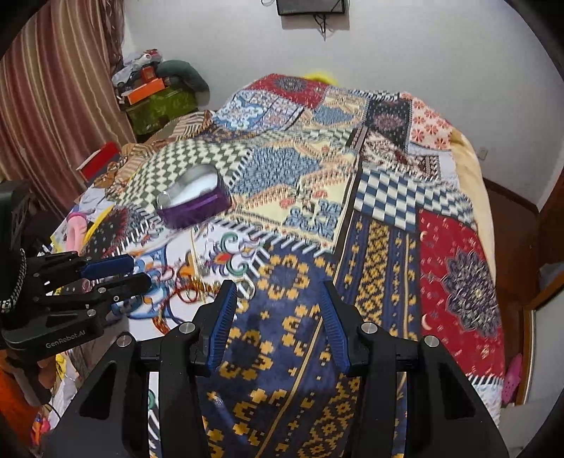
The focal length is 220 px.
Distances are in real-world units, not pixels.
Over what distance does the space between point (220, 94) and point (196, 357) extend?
6.030ft

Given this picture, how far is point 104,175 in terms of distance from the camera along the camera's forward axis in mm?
789

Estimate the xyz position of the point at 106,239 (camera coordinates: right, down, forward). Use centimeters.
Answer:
(-24.7, 1.0, 25.2)

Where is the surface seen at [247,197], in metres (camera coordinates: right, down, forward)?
(-0.035, -0.046, 0.277)

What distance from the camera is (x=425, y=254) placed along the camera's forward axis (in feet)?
0.647

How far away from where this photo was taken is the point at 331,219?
0.220m

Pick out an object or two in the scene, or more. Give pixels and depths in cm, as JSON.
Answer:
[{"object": "bed", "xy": [387, 183], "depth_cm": 25.4}]

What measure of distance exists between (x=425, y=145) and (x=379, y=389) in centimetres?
61.1

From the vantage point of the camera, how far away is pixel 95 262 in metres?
0.150

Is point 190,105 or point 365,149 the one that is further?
point 190,105

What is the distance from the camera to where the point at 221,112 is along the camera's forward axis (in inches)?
19.81

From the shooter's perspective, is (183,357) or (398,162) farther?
(398,162)

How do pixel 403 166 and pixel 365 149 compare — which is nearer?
pixel 403 166

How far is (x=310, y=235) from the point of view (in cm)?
20.4

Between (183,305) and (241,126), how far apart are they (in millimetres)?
479

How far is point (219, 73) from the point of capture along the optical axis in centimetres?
128.8

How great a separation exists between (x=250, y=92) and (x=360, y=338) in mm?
684

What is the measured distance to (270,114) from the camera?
532 mm
